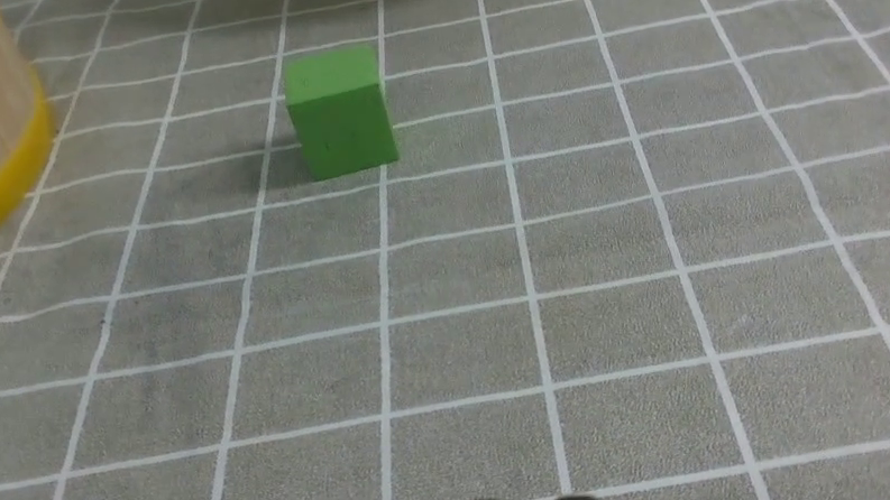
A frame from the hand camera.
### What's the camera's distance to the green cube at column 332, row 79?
Close to 38.3 centimeters.

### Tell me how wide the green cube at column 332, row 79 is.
About 3.5 centimeters, judging by the image.

